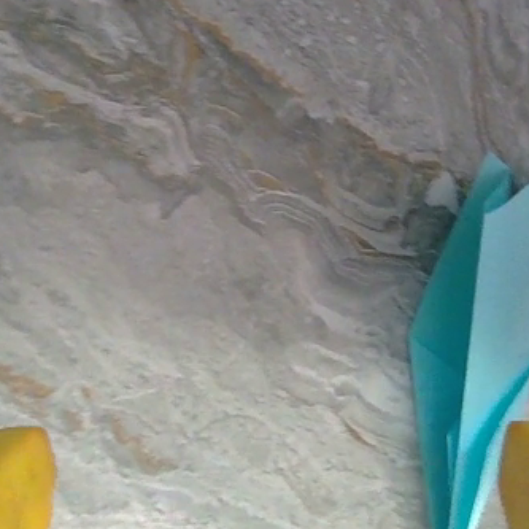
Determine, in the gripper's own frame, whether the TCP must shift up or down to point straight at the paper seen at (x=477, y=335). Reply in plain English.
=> Shift down.
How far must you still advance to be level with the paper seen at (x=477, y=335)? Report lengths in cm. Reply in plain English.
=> 15.8 cm forward.
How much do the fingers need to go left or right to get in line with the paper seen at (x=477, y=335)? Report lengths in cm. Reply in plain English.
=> Around 9.0 cm right.
